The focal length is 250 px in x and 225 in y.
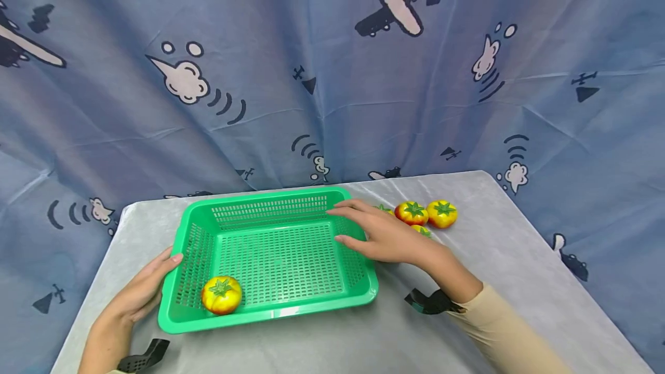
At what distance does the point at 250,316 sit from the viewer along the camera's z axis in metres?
0.377

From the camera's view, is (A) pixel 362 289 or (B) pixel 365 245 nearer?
(B) pixel 365 245

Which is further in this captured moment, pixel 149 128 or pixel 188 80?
pixel 149 128

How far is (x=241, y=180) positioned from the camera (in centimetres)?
64.2

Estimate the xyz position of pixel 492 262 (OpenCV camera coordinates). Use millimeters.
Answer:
(374, 181, 544)

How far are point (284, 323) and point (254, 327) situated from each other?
0.055m

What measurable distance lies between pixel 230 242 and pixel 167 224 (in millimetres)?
174

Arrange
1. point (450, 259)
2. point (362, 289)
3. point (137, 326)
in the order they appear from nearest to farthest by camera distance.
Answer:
point (450, 259) → point (362, 289) → point (137, 326)

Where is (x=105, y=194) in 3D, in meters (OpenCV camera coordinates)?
(-0.534, 0.019, 0.614)

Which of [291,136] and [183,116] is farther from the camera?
[291,136]

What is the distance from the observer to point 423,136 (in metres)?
0.599

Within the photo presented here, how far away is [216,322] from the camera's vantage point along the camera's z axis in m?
0.374

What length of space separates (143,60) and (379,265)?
0.587 metres

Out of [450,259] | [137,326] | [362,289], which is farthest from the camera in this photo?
[137,326]

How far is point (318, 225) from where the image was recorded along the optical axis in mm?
601

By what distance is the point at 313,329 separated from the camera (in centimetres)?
45.6

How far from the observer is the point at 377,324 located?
462 mm

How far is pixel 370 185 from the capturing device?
70.3 cm

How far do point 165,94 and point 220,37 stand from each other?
15.0 cm

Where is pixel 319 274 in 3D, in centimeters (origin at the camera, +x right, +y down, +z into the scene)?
(-0.5, 20.3, 52.6)

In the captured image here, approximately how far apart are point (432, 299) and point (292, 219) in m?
0.348

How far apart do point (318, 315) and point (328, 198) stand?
25.5cm

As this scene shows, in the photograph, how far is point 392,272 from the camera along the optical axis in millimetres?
524
